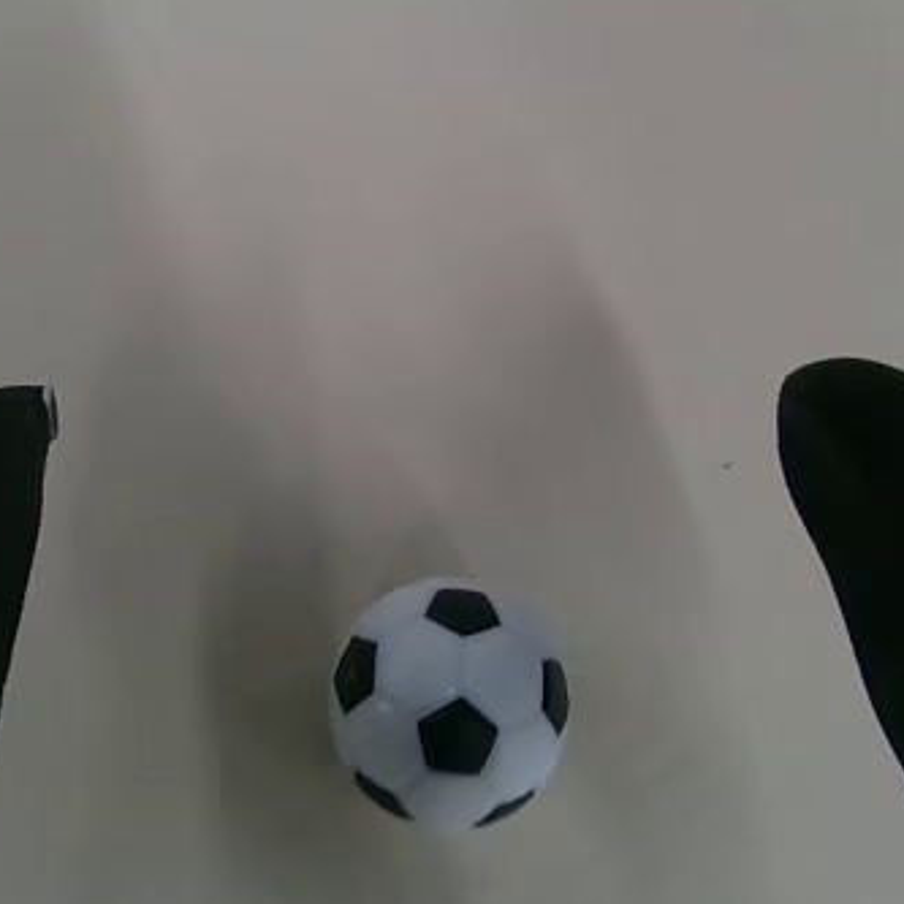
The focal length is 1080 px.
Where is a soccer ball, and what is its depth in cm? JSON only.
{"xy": [452, 690], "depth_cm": 10.8}
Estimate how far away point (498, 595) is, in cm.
11.9
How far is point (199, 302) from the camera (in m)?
0.144
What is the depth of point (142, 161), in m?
0.153
